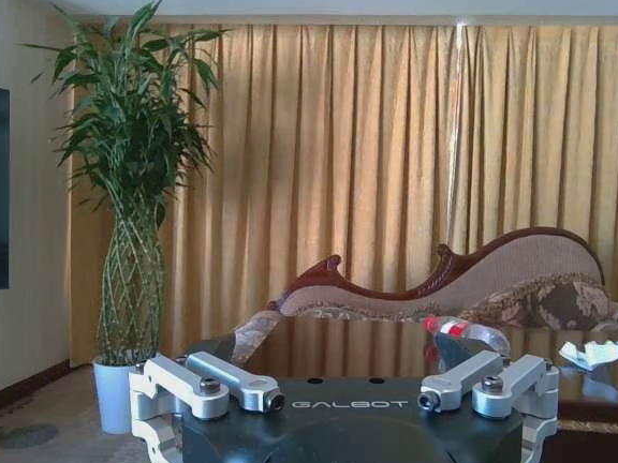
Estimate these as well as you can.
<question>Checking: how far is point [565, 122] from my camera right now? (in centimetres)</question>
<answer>Its depth is about 266.8 cm.</answer>
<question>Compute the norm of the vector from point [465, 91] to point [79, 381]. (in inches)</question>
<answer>It comes to 120.6 in.</answer>
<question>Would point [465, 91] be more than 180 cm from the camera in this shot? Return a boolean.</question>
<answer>true</answer>
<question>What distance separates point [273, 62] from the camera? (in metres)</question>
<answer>It's 2.778 m away.</answer>
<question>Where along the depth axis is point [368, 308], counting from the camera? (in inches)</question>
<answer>Approximately 80.6 in.</answer>
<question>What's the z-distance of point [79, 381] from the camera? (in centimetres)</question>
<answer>I'd say 266.7 cm.</answer>
